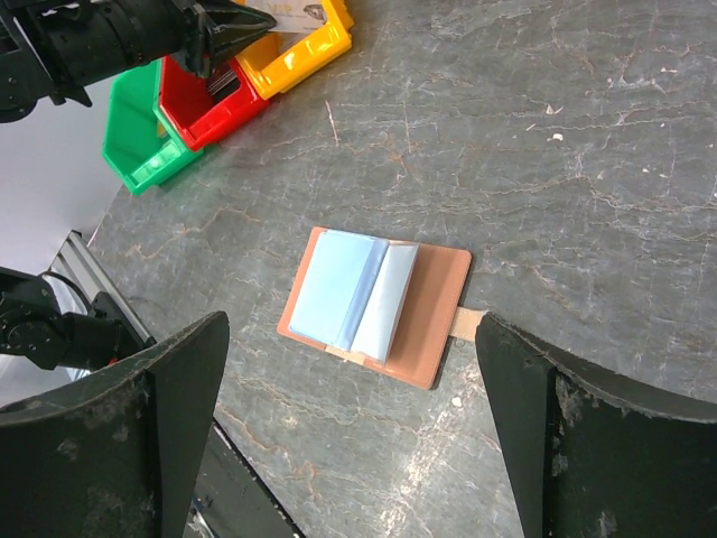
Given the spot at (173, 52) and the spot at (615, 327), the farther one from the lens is the spot at (173, 52).
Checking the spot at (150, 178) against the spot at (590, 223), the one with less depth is the spot at (590, 223).
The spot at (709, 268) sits 0.24 metres from the camera.
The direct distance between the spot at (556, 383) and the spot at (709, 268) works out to 0.22 metres.
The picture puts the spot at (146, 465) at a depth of 0.09 metres.
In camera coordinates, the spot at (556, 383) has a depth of 0.09 metres.
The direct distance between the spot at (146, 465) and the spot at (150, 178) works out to 0.56 metres.
